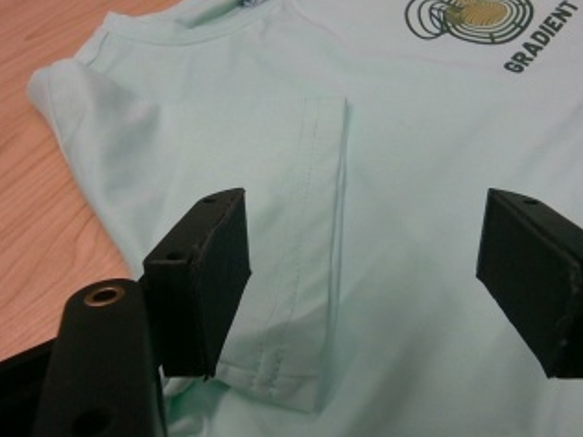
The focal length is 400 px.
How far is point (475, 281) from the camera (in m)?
0.141
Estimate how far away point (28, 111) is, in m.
0.193
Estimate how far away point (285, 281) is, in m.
0.144
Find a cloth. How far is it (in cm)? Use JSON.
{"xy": [543, 96], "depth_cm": 18.3}
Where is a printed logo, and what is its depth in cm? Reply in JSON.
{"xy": [486, 19], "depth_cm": 21.2}
